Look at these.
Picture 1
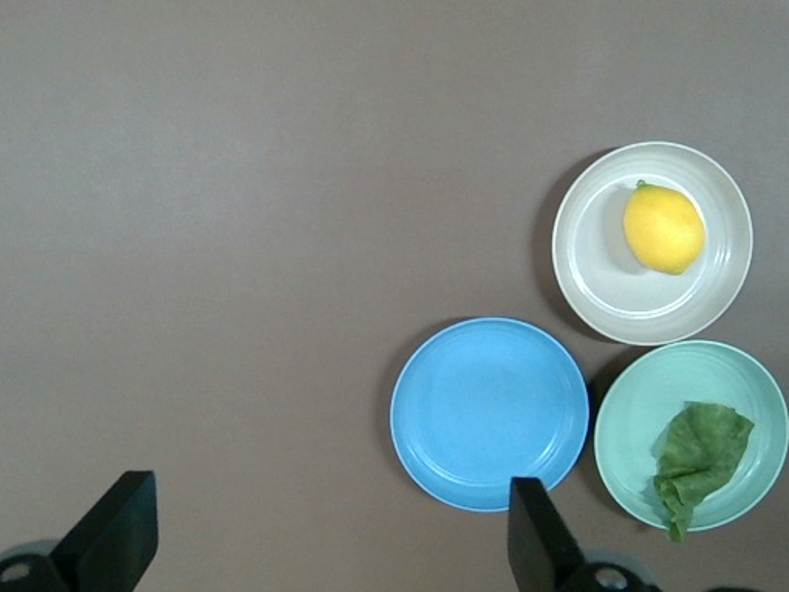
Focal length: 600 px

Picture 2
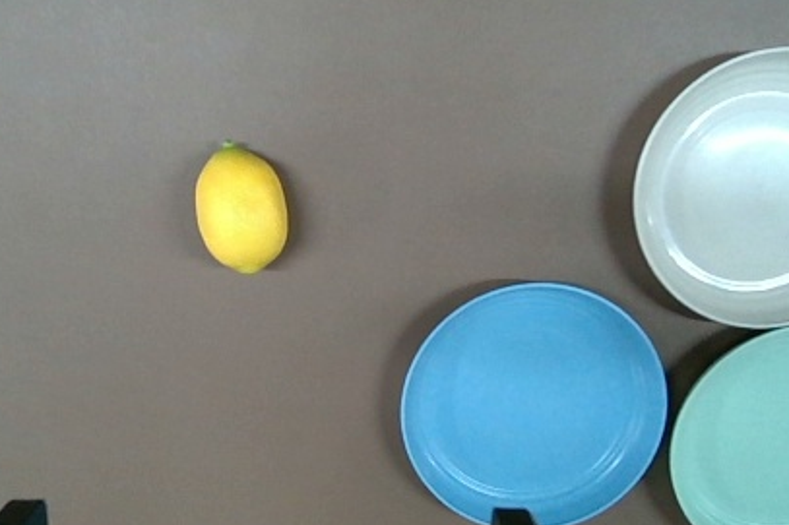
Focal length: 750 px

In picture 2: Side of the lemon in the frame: left.
